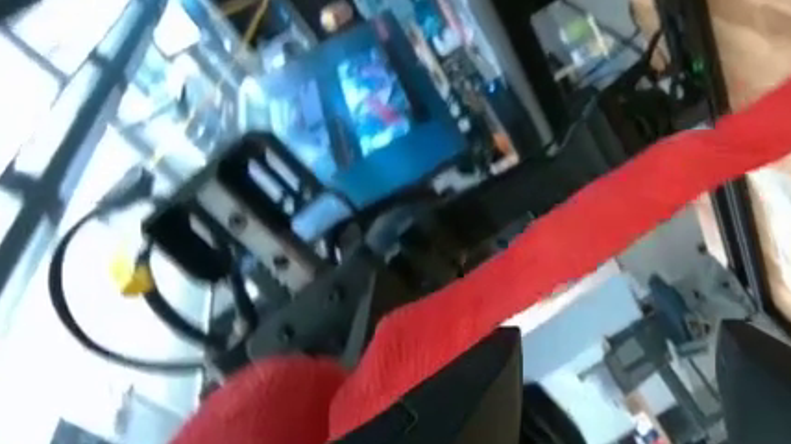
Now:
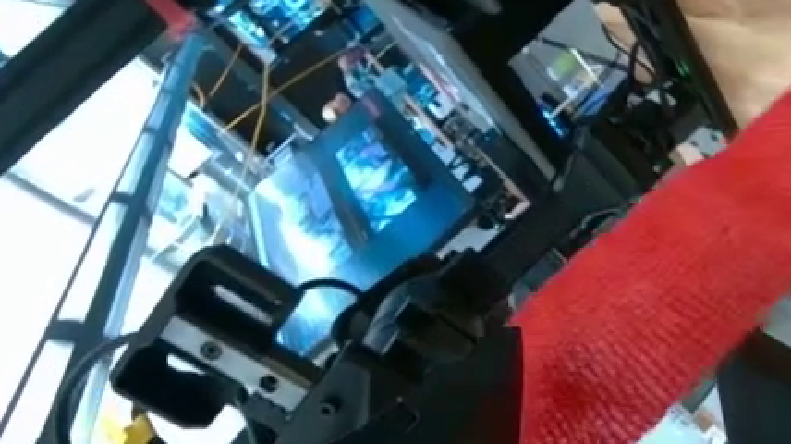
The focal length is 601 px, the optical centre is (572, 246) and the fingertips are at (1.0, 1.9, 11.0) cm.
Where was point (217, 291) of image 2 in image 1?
[249, 167]
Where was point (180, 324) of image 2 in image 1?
[217, 189]
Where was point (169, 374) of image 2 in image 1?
[188, 234]
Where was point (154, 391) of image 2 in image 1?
[175, 244]
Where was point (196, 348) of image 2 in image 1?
[225, 215]
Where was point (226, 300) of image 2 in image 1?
[254, 178]
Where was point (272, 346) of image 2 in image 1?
[286, 229]
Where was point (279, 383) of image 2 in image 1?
[290, 264]
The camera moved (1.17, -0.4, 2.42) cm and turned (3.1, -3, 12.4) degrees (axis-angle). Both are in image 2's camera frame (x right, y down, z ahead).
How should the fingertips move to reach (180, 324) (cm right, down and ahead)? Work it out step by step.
In image 1: (217, 189)
Lens distortion: small
Corrected for the turn = (217, 189) rotated by (-3.1, 3, -12.4) degrees = (258, 294)
Disparity in x = 258 − 180 = 78 px
Pixels from centre = 258 − 572 = -314 px
Depth = (focal length × move right − pixels from centre × move ahead) ÷ disparity = (601 × 1.17 − (-314) × 2.42) ÷ 78 = (703.17 − (-759.88)) ÷ 78 = 1463.05 ÷ 78 = 18.8 cm
Right of the camera ≈ -12.5 cm
Down from the camera ≈ 2.5 cm
Offset = (right, down, depth) − fingertips = (-12.5, 2.5, 18.8) − (1.0, 1.9, 11.0) = (-13.5, 0.6, 7.8) cm
Between the fingers? no
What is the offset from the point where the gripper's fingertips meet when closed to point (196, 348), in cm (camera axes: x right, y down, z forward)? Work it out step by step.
In image 1: (225, 215)
Lens distortion: small
Corrected for the turn = (225, 215) rotated by (-3.1, 3, -12.4) degrees = (270, 318)
Disparity in x = 270 − 196 = 74 px
Pixels from centre = 270 − 572 = -302 px
Depth = (focal length × move right − pixels from centre × move ahead) ÷ disparity = (601 × 1.17 − (-302) × 2.42) ÷ 74 = (703.17 − (-730.84)) ÷ 74 = 1434.01 ÷ 74 = 19.4 cm
Right of the camera = (x − centre x) × depth ÷ focal length = (196 − 572) × 19.4 ÷ 601 = -12.1 cm
Down from the camera = (y − centre y) × depth ÷ focal length = (348 − 246) × 19.4 ÷ 601 = 3.3 cm
Offset = (right, down, depth) − fingertips = (-12.1, 3.3, 19.4) − (1.0, 1.9, 11.0) = (-13.1, 1.4, 8.4) cm
Between the fingers? no
